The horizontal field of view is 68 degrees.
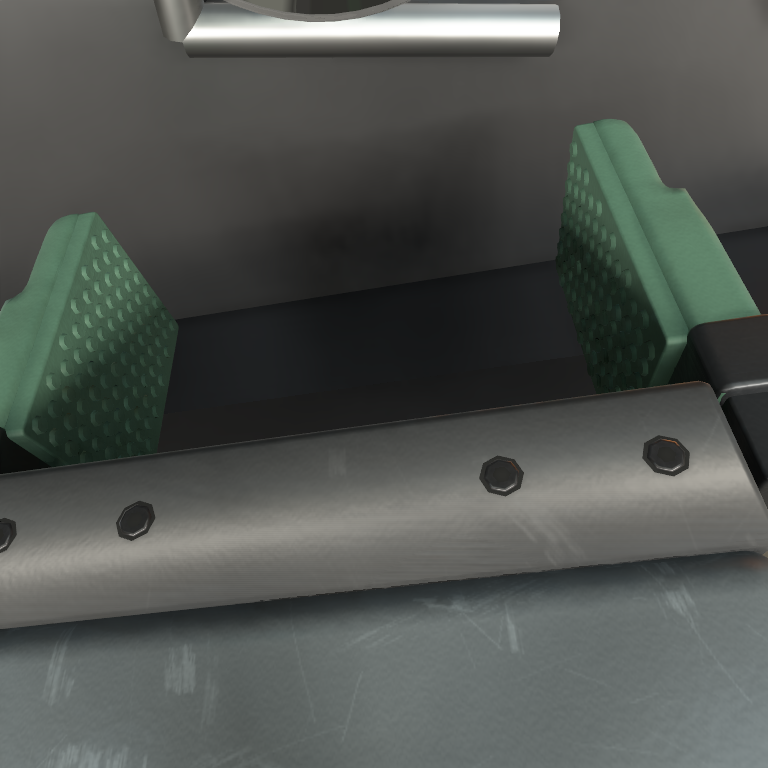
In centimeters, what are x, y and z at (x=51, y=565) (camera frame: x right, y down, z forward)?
(-3.9, 2.1, 6.6)

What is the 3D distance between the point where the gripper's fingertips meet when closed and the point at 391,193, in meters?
0.05

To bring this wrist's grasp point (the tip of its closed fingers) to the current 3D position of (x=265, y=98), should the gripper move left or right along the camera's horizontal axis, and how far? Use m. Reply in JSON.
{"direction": "left", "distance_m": 0.021}

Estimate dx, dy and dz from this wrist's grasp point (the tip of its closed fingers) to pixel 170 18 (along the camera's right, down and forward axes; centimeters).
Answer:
(-3.5, -4.2, -1.1)

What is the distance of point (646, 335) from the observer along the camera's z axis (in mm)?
85

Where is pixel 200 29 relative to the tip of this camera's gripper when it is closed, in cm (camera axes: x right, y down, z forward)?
(-2.9, -4.2, -0.9)

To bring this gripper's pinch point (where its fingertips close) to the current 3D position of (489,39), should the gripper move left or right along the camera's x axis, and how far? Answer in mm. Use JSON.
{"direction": "right", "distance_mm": 31}

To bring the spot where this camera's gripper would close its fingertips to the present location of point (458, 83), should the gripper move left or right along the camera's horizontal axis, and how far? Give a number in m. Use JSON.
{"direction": "right", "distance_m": 0.027}

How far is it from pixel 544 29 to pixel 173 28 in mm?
78

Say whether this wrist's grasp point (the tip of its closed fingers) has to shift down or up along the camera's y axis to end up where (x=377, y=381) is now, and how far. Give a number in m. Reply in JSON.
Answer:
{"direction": "down", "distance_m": 0.031}

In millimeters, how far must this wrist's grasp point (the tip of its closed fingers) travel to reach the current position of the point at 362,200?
47

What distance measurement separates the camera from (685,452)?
0.06 m

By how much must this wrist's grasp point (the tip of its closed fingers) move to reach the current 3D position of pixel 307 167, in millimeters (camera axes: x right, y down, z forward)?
(-13, -28, 31)

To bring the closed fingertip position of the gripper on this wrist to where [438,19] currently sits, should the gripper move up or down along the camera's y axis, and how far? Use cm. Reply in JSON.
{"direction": "up", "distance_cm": 4.5}

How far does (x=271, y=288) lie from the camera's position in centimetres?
19.6

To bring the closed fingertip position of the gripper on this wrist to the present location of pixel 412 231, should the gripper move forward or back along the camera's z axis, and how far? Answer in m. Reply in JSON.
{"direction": "forward", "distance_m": 0.052}

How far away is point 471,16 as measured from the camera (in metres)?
0.12

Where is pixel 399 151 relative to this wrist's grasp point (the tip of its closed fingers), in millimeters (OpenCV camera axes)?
(13, -31, 28)
